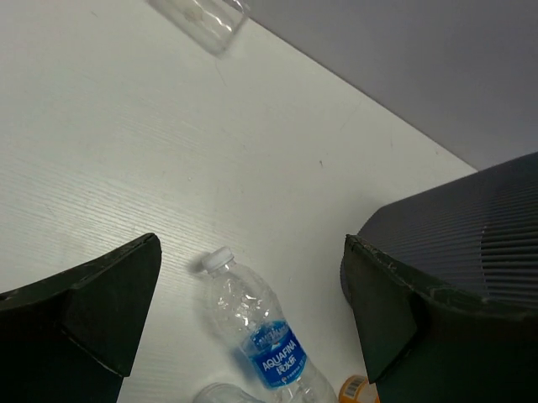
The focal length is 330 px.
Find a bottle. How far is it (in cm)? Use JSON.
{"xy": [245, 308], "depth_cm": 33.0}
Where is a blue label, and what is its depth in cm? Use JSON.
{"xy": [281, 361], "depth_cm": 32.4}
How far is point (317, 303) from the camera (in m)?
0.430
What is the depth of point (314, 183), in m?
0.472
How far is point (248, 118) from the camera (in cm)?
43.9
